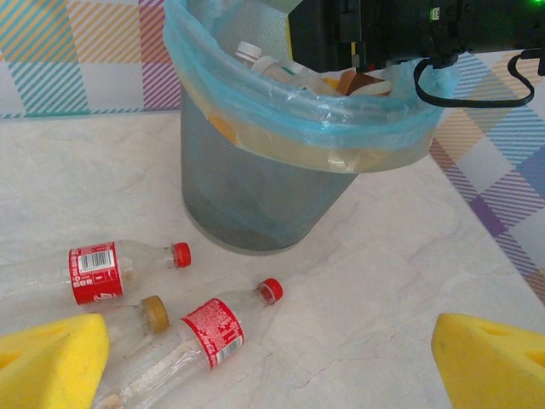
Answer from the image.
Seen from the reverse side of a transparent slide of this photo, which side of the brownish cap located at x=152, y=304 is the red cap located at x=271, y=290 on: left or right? Left.
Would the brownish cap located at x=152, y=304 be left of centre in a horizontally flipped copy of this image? No.
